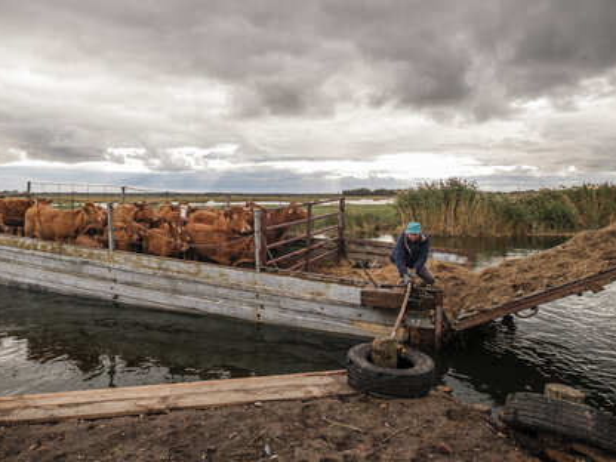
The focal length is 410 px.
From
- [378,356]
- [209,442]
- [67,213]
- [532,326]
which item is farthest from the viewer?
[67,213]

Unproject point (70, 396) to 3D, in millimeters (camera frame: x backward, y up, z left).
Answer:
(-4959, -2028, 2923)

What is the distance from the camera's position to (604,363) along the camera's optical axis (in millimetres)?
7032

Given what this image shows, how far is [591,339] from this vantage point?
800 centimetres

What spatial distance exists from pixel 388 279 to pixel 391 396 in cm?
412

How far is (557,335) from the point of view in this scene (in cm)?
829

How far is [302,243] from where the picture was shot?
11371mm

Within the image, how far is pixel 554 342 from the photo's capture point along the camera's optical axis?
26.1 ft

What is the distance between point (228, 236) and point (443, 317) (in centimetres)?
471

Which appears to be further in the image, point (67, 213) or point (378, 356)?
point (67, 213)

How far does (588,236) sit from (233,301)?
6.92m

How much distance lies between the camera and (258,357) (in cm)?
733

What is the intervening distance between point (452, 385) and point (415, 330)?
1.18 meters

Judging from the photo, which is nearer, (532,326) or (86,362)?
(86,362)

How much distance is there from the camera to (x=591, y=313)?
948 cm

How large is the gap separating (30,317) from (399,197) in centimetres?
1800

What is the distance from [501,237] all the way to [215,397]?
1996cm

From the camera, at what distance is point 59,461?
373 cm

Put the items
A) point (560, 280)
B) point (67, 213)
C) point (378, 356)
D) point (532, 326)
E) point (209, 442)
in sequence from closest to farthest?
point (209, 442), point (378, 356), point (560, 280), point (532, 326), point (67, 213)

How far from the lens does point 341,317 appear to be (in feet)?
25.9

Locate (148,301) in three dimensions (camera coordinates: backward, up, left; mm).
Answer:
(-9629, -1665, 3774)

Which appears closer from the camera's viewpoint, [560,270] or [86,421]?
[86,421]

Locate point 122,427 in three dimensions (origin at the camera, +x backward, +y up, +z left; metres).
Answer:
(-4.32, -2.09, 1.98)
